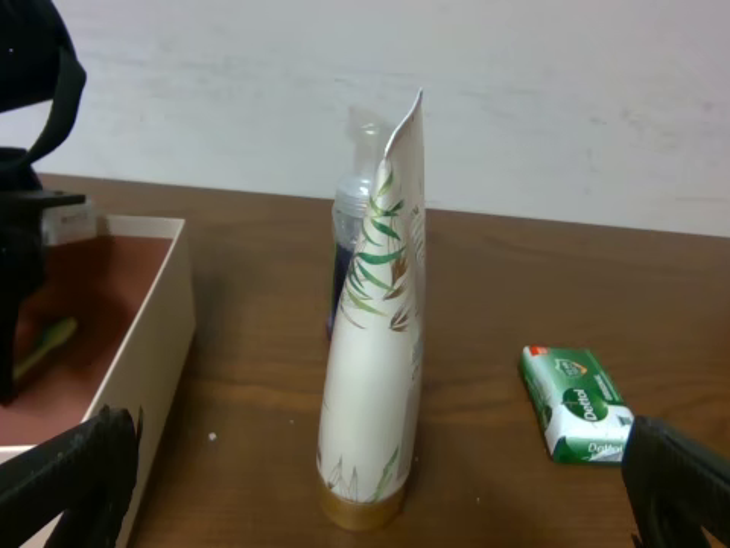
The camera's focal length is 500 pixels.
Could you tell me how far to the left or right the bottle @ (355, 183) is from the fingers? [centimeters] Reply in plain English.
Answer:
The side offset from the fingertips to the bottle @ (355, 183) works out to 1.7 centimeters left.
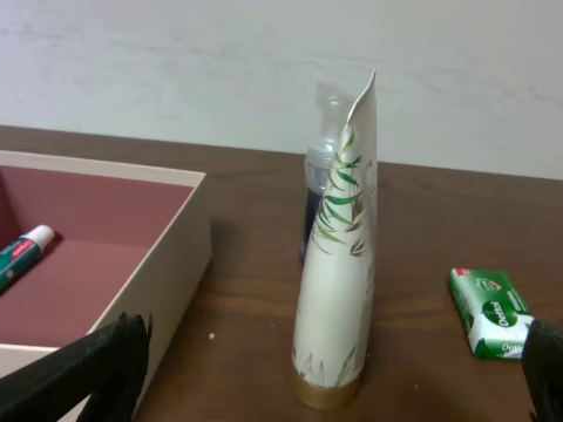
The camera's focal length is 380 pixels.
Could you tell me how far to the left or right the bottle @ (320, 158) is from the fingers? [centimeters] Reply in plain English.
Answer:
The side offset from the fingertips to the bottle @ (320, 158) works out to 1.3 centimeters left.
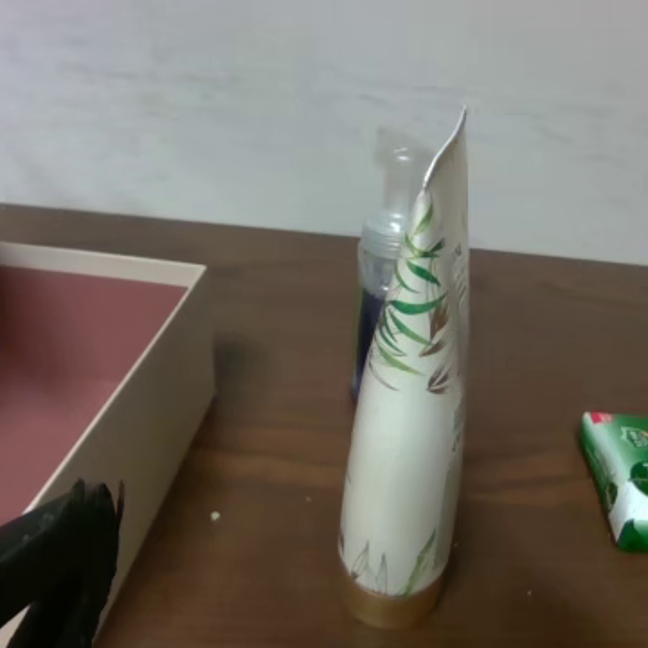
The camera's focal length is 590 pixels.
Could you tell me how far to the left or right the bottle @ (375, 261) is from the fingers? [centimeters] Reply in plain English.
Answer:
The side offset from the fingertips to the bottle @ (375, 261) works out to 1.7 centimeters left.
